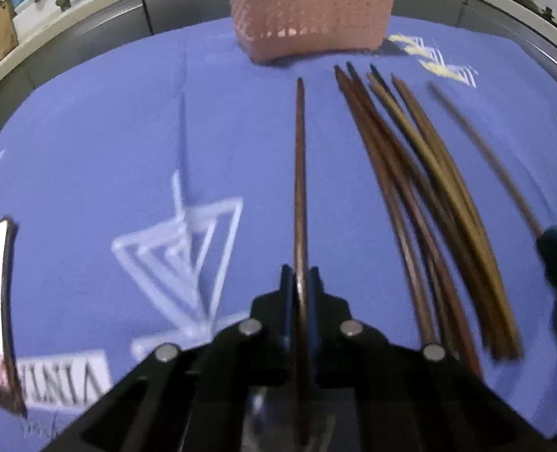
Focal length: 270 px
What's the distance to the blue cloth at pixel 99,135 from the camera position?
Around 18.9 centimetres.
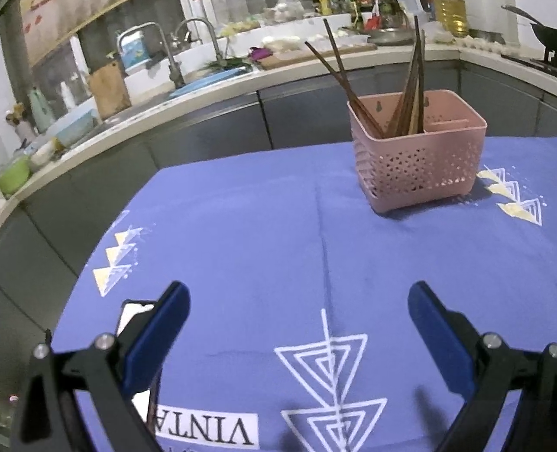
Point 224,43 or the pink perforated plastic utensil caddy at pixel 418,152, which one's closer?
The pink perforated plastic utensil caddy at pixel 418,152 is closer.
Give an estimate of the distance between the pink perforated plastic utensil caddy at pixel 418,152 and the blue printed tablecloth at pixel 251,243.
I'd say 22.6 centimetres.
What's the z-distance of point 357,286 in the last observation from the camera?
That's 25.5 centimetres.
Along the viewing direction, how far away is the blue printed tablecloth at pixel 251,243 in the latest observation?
About 33.5 centimetres.
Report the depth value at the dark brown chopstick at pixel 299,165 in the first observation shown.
I'd estimate 16.2 centimetres.
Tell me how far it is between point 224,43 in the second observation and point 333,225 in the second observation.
111.4 centimetres or so.
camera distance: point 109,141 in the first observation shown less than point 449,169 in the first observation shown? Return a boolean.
false
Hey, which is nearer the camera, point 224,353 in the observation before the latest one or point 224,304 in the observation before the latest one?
Point 224,353 in the observation before the latest one is nearer the lens.
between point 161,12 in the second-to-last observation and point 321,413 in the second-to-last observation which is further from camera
point 161,12 in the second-to-last observation
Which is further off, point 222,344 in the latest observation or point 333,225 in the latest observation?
Point 333,225 in the latest observation, by depth.
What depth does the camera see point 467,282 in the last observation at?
Looks like 21.9 centimetres.
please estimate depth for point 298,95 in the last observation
About 73.1 centimetres from the camera.
